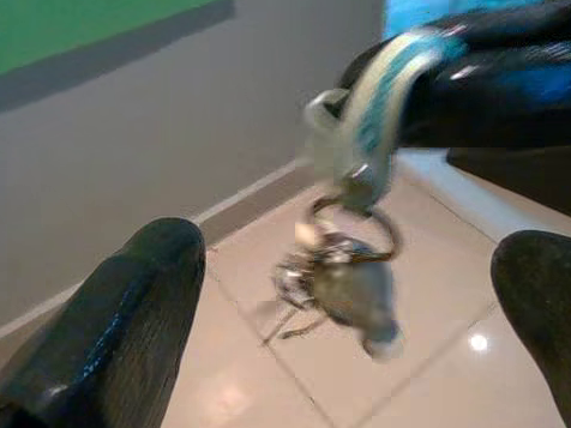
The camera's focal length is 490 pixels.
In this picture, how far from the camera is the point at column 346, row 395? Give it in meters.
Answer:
0.901 m
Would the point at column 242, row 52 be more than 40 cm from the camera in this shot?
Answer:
Yes
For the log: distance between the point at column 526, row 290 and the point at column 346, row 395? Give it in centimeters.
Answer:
87.7 cm
